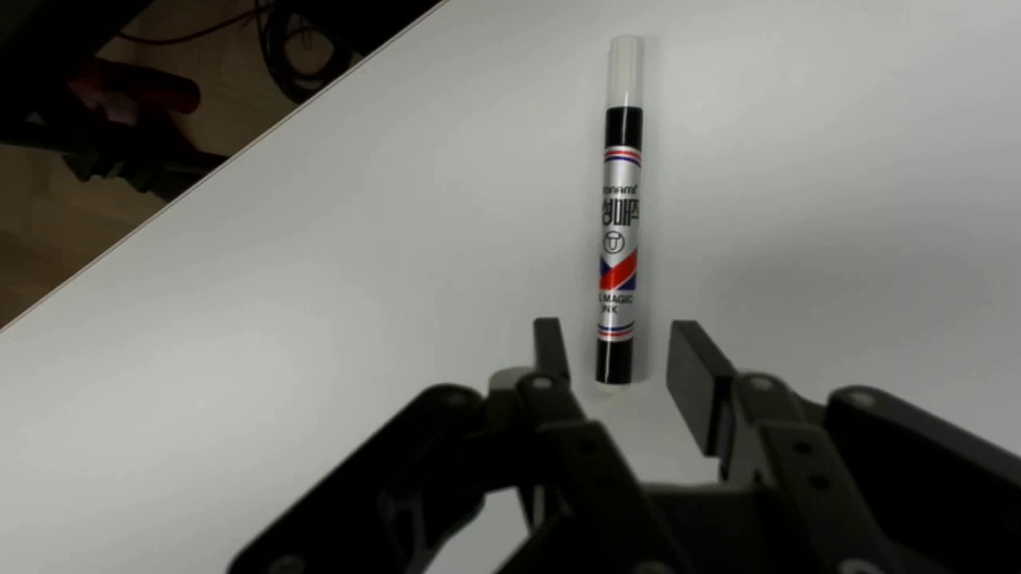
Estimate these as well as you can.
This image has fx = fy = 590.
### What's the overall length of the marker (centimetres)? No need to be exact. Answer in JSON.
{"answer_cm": 15}

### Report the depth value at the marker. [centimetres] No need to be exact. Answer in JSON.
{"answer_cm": 25}

